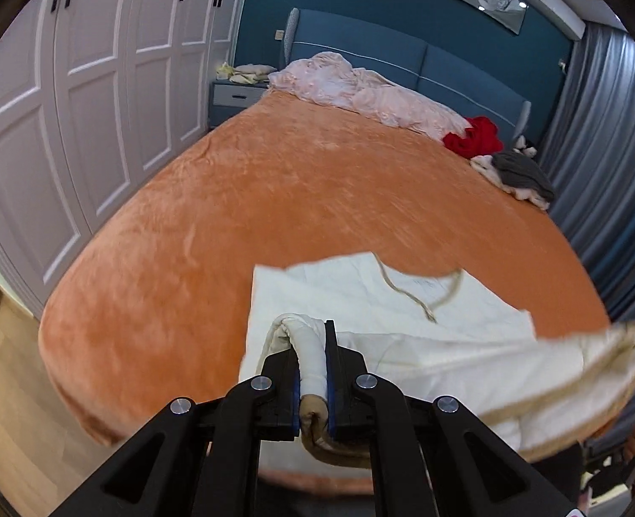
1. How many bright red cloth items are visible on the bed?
There is one bright red cloth item on the bed.
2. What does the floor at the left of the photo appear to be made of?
Wood or wood-look laminate
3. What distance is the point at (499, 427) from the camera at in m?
0.199
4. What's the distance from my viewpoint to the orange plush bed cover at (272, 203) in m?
0.518
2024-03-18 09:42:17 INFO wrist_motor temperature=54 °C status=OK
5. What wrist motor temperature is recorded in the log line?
54 °C
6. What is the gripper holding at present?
White fabric with tan trim
